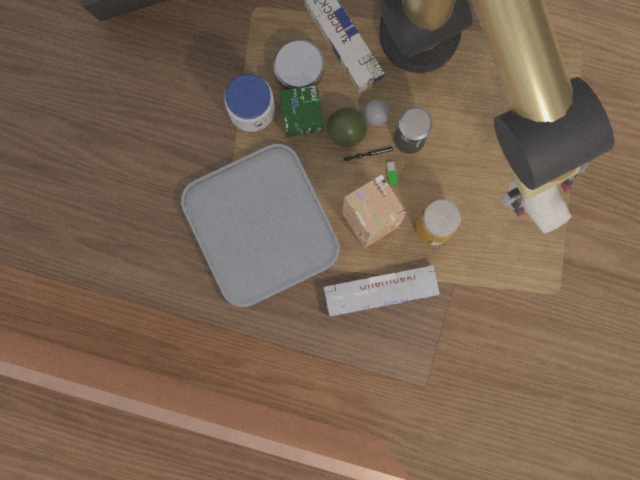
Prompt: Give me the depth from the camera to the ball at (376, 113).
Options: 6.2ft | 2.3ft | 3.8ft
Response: 6.2ft

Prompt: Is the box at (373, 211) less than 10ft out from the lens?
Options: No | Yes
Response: Yes

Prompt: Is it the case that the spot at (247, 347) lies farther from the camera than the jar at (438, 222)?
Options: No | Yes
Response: Yes

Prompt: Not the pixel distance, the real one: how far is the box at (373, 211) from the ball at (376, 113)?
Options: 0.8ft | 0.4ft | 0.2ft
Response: 0.8ft

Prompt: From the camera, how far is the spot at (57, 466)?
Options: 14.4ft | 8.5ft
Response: 8.5ft

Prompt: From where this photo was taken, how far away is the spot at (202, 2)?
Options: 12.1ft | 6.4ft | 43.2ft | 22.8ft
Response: 6.4ft

